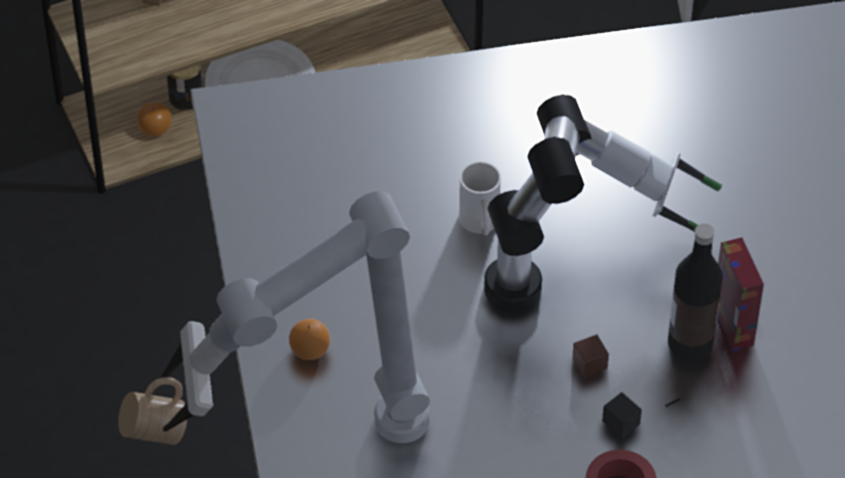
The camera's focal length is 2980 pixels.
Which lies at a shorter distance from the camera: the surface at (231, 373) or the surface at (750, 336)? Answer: the surface at (750, 336)
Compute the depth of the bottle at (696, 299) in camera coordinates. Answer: 4.74 m
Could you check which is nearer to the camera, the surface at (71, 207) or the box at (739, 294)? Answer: the box at (739, 294)
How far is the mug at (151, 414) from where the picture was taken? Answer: 4.50 m
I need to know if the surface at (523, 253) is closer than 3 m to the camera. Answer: no
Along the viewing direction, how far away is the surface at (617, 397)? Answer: 4.78 m
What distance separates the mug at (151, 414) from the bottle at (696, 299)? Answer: 0.90 m
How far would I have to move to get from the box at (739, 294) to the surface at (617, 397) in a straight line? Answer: 0.26 m
